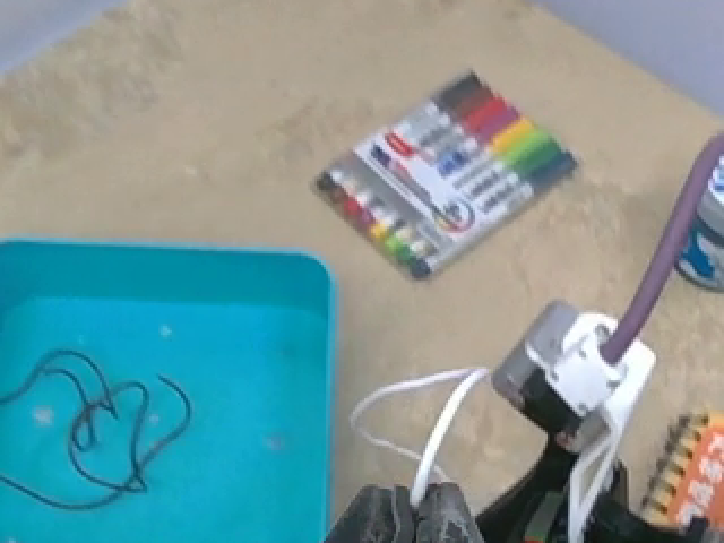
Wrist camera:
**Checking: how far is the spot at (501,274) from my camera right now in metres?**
0.591

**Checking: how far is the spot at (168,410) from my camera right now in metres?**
0.530

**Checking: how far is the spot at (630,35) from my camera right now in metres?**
0.736

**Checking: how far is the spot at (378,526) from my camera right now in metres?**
0.118

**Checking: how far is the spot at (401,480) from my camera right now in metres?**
0.513

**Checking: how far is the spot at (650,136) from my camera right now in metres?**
0.664

